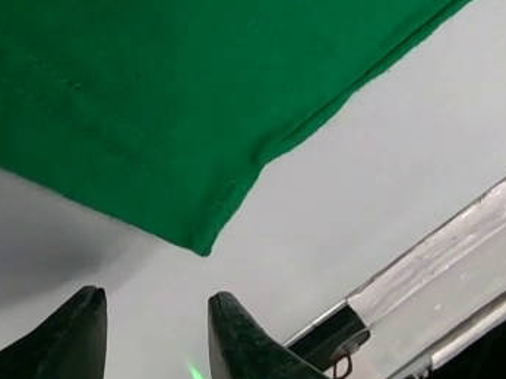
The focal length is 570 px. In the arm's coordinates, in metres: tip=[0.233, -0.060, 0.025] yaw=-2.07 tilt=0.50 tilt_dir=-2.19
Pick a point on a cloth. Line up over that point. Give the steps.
Cloth: pixel (123, 38)
Going straight down, the gripper lands at: (135, 254)
Error right in the image: about 0.001 m
Error up in the image: about 0.071 m
Image right, in the arm's axes = (cos(yaw), sin(yaw)) = (cos(-2.07), sin(-2.07)) = (-0.479, -0.878)
Image up, in the arm's axes = (-sin(yaw), cos(yaw)) = (0.878, -0.479)
Move = error right * image right + error up * image up = 0.001 * (-0.479, -0.878) + 0.071 * (0.878, -0.479) = (0.062, -0.035) m
Target = tip + move = (0.233, -0.060) + (0.062, -0.035) = (0.295, -0.095) m
Distance to move = sqrt(0.062^2 + (-0.035)^2) = 0.071 m
Lined up before the move (within 0.02 m)? 0.071 >= 0.02, so no
